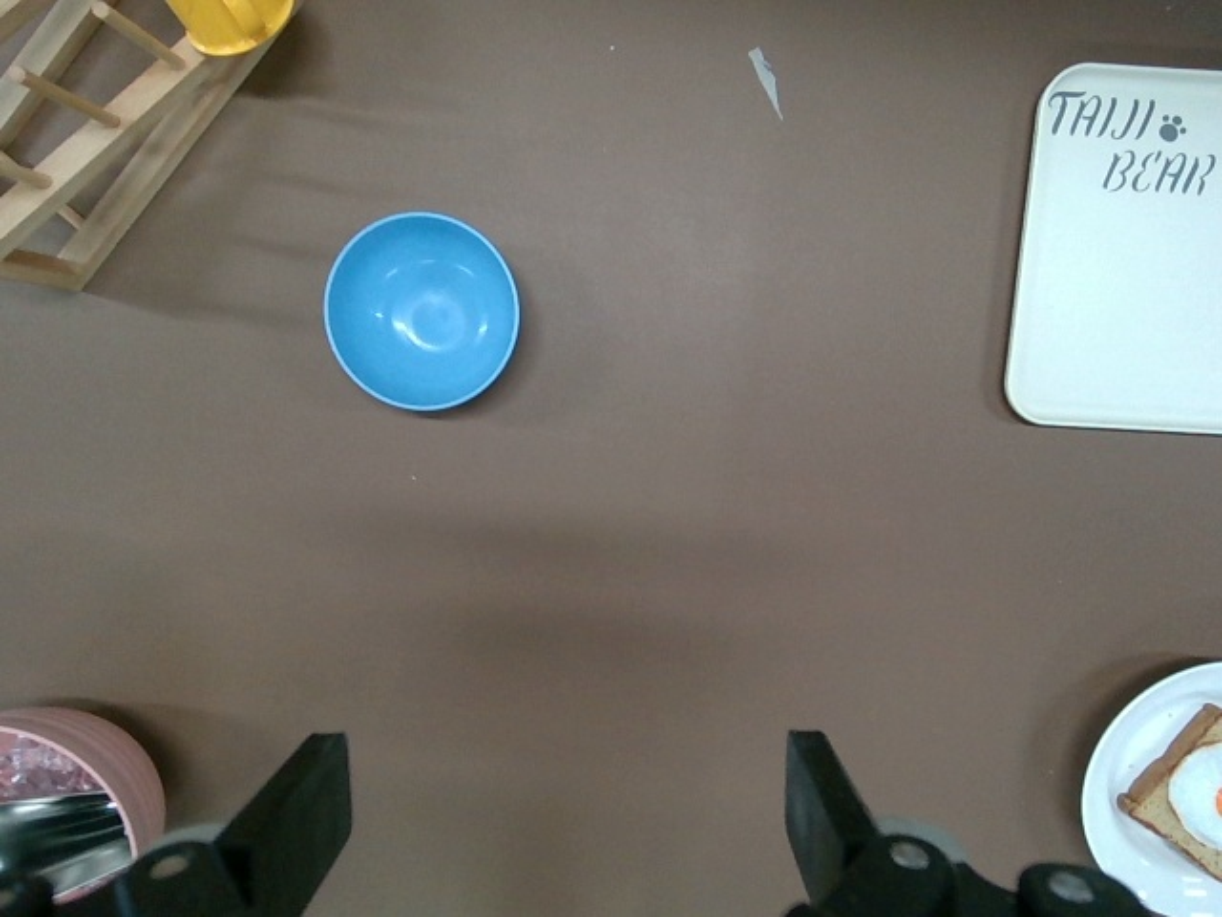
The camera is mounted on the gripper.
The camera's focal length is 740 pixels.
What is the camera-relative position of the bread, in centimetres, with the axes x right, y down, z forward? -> [41.6, 26.3, 57.5]
